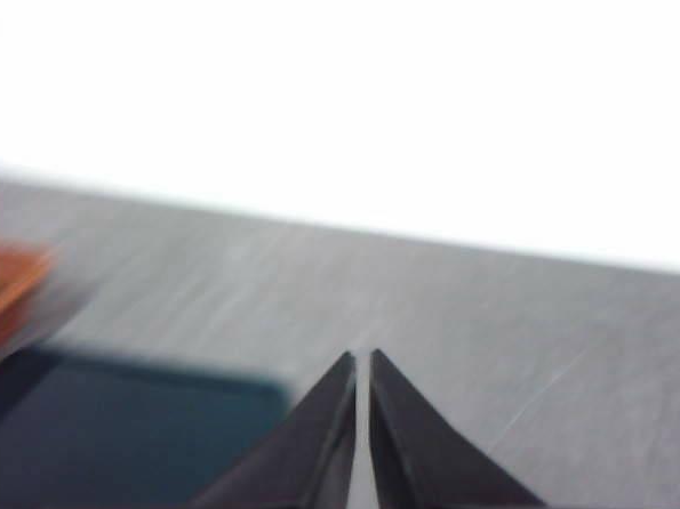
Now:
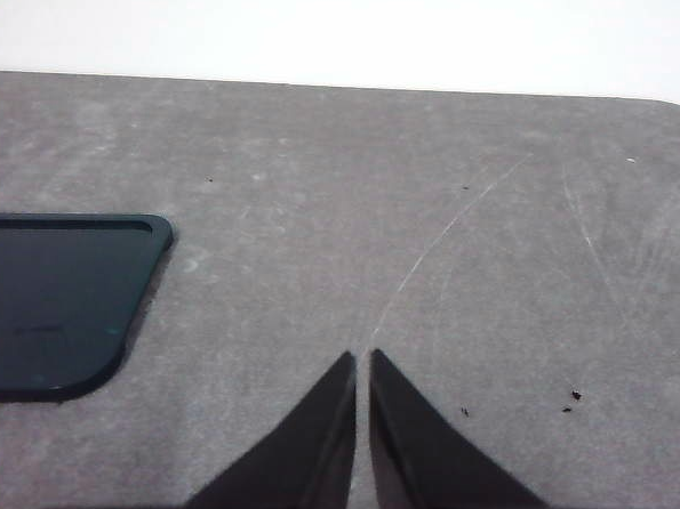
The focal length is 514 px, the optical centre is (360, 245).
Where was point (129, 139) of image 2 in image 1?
[259, 291]
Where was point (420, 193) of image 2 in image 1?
[492, 376]
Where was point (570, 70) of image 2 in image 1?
[649, 247]
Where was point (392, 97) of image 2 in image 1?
[478, 256]
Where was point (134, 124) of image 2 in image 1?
[263, 274]
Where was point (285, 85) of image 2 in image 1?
[385, 234]
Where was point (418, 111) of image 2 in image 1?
[500, 275]
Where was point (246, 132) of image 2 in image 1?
[350, 290]
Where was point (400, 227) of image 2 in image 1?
[472, 414]
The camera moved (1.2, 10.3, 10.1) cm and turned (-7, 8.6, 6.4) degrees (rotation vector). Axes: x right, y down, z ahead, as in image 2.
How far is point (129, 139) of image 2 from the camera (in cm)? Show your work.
Match in image 1: (259, 291)
Lens distortion: small
Corrected for the turn = (259, 291) rotated by (7, -8.6, -6.4) degrees = (179, 244)
Parallax in y = 244 − 139 = 105 px
Pixels from centre = 244 − 245 = -1 px
Depth = (focal length × move down − pixels from centre × move ahead) ÷ parallax = (514 × 10.3 − (-1) × 10.1) ÷ 105 = (5294.2 − (-10.1)) ÷ 105 = 5304.3 ÷ 105 = 50.5 cm
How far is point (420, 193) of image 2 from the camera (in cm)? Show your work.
Match in image 1: (492, 376)
Lens distortion: small
Corrected for the turn = (492, 376) rotated by (7, -8.6, -6.4) degrees = (420, 298)
Parallax in y = 298 − 193 = 105 px
Pixels from centre = 298 − 245 = 53 px
Depth = (focal length × move down − pixels from centre × move ahead) ÷ parallax = (514 × 10.3 − 53 × 10.1) ÷ 105 = (5294.2 − 535.3) ÷ 105 = 4758.9 ÷ 105 = 45.3 cm
